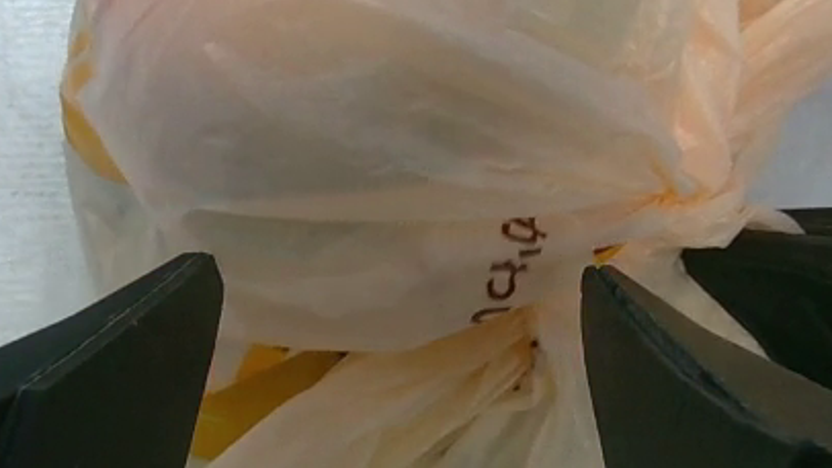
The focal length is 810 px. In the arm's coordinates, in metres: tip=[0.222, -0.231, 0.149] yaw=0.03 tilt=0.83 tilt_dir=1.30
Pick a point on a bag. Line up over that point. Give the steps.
Bag: at (443, 27)
Spot straight below the gripper: (384, 268)
Offset right in the picture ~ 0.008 m
Offset up in the picture ~ 0.046 m
Picture right, in the arm's axes = (cos(yaw), sin(yaw)) = (cos(0.03), sin(0.03)) = (1.000, 0.030)
Picture up, in the arm's axes = (-sin(yaw), cos(yaw)) = (-0.030, 1.000)
Move = offset right * picture right + offset up * picture up = 0.008 * (1.000, 0.030) + 0.046 * (-0.030, 1.000) = (0.007, 0.046) m
New position = tip + move = (0.222, -0.231) + (0.007, 0.046) = (0.229, -0.185) m
Distance to move = sqrt(0.007**2 + 0.046**2) = 0.047 m
Already lined up (within 0.02 m)? 0.047 >= 0.02, so no
